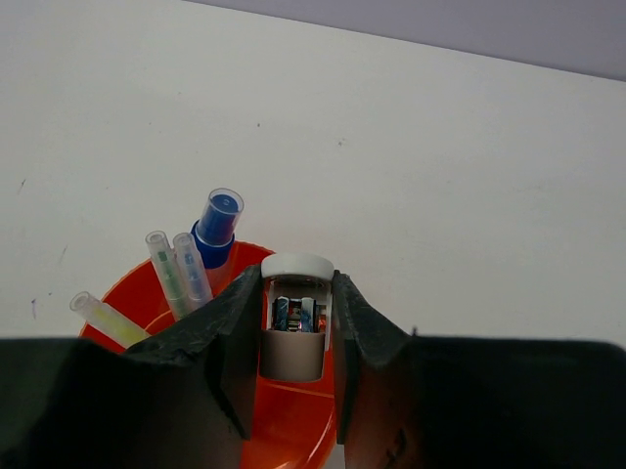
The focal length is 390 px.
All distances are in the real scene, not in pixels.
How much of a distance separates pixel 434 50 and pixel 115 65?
1.122 feet

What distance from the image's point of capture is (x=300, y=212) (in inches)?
13.31

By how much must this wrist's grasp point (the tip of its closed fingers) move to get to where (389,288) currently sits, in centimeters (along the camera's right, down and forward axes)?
(6.8, 2.4, 16.2)

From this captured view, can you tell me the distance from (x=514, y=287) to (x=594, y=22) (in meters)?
0.26

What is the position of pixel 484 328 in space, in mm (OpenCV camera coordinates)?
(134, 71, 297)

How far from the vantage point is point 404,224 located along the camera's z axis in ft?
1.09

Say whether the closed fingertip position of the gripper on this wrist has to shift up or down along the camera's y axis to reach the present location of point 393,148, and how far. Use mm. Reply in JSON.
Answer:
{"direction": "up", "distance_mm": 101}

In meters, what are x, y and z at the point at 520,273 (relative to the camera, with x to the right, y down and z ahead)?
(0.171, 0.029, 0.314)

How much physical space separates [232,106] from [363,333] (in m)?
0.35

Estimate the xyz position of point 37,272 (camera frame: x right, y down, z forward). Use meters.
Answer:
(-0.233, 0.029, 0.321)

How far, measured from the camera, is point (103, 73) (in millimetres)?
404

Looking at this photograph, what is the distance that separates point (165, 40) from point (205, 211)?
33.4 cm

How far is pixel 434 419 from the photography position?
30mm

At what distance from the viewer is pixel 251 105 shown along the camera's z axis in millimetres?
384

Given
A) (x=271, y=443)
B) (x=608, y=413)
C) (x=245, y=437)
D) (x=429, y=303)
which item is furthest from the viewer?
(x=429, y=303)

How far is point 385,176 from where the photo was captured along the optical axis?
35.0 cm

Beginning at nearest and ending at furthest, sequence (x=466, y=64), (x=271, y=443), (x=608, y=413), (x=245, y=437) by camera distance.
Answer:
(x=608, y=413) → (x=245, y=437) → (x=271, y=443) → (x=466, y=64)

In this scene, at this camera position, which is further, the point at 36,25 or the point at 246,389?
the point at 36,25

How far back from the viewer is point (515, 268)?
31.6 centimetres

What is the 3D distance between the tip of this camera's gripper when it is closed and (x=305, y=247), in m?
0.18

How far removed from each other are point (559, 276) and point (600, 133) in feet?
0.52

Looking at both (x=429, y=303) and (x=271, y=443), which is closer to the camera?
(x=271, y=443)

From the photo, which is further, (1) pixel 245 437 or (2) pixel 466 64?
(2) pixel 466 64

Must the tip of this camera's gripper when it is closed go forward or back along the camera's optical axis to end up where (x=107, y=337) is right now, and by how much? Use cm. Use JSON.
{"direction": "forward", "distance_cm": 6.2}

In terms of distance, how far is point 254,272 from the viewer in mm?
137

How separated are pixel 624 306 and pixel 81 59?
1.864 ft

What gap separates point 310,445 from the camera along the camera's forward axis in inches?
7.71
